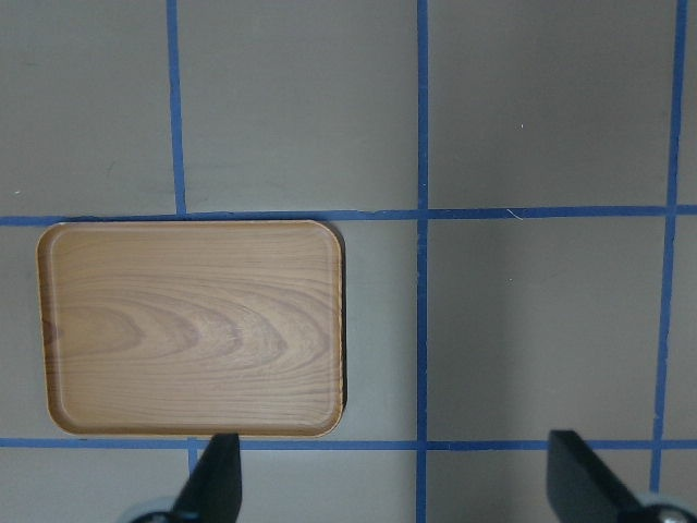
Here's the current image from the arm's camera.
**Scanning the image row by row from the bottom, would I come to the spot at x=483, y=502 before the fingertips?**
yes

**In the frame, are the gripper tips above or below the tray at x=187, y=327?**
below

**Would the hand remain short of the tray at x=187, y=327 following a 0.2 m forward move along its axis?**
yes

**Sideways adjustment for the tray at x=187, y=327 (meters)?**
left 0.185 m

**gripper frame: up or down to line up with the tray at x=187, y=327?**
down

